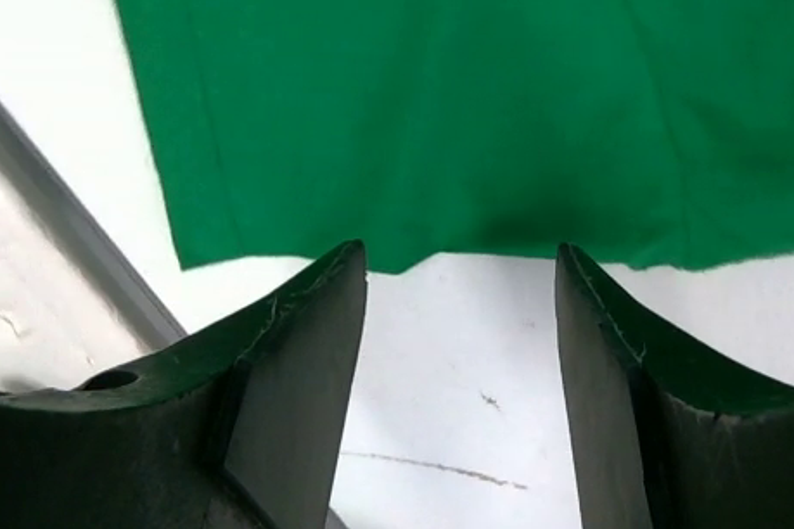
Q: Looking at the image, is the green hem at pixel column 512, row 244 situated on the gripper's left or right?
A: My answer: right.
